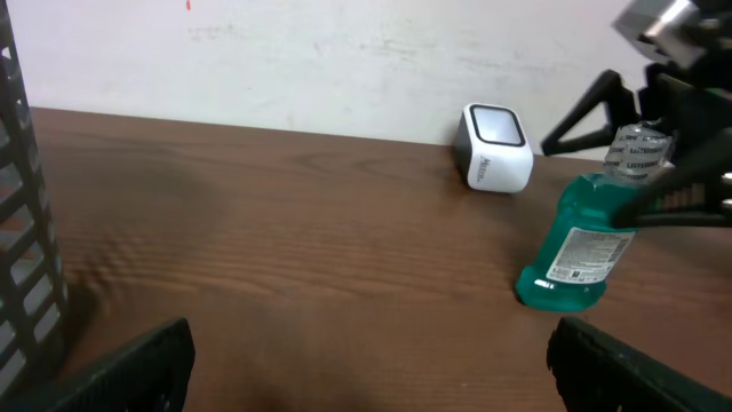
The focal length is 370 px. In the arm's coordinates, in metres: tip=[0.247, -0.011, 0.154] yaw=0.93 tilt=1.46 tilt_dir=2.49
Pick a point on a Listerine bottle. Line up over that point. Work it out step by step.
Listerine bottle: at (561, 285)
Spot straight below the gripper: below the picture
Gap right in the picture ≈ 0.191 m
Gap up in the picture ≈ 0.176 m
Picture right, in the arm's axes = (cos(yaw), sin(yaw)) = (cos(0.93), sin(0.93)) = (0.598, 0.802)
Picture up, in the arm's axes = (-sin(yaw), cos(yaw)) = (-0.802, 0.598)
Move = gap right × picture right + gap up × picture up = 0.191 × (0.598, 0.802) + 0.176 × (-0.802, 0.598) = (-0.027, 0.258) m
New position = tip + move = (0.247, -0.011) + (-0.027, 0.258) = (0.220, 0.247) m
Length of the move = √((-0.027)² + 0.258²) = 0.259 m
Lined up already (within 0.02 m)? 0.259 ≥ 0.02, so no
